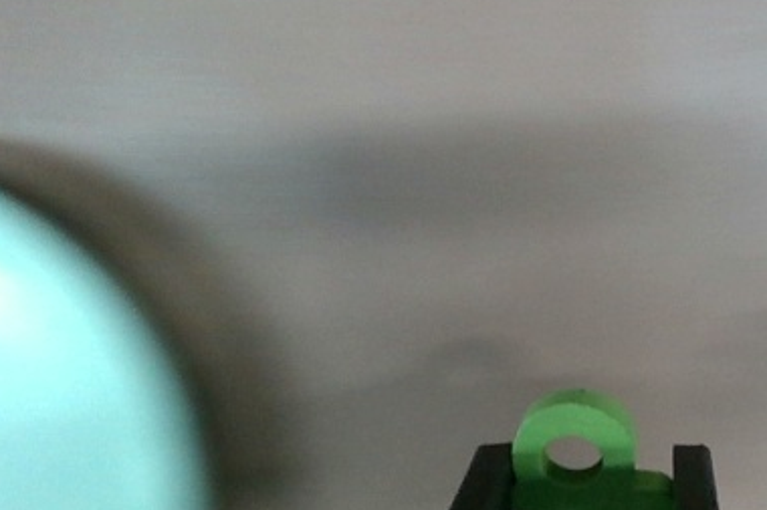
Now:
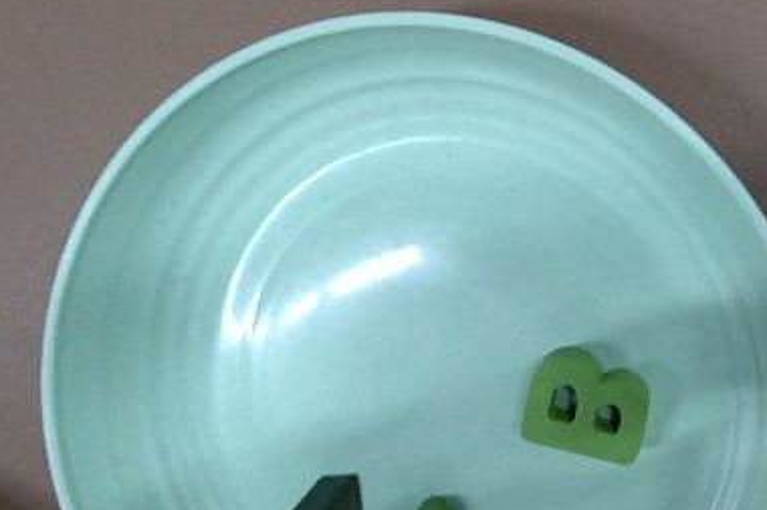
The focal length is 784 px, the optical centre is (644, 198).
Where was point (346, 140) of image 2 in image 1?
out of view
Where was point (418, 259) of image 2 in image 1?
out of view
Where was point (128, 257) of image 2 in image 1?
out of view
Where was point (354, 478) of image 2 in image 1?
on the gripper
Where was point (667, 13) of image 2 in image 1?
[167, 193]
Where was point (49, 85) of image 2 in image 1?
out of view
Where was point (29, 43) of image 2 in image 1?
out of view
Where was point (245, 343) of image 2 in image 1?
out of view
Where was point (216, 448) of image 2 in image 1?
out of view
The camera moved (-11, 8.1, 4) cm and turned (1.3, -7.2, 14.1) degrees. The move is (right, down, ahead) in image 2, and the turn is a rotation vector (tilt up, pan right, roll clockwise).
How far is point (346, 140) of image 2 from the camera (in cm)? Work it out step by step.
Same point in image 1: out of view, so can't triangulate
Depth by eye ≈ 20.4 cm
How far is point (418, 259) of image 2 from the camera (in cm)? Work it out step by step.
Same point in image 1: out of view, so can't triangulate
Depth by eye ≈ 20.8 cm
